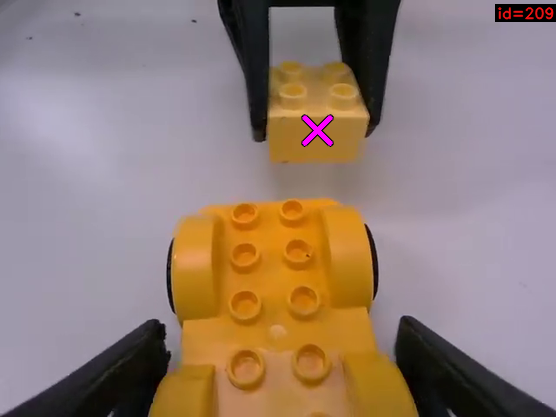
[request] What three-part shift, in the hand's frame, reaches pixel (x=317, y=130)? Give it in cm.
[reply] 1.2 cm right; 4.8 cm up; 4.0 cm forward.
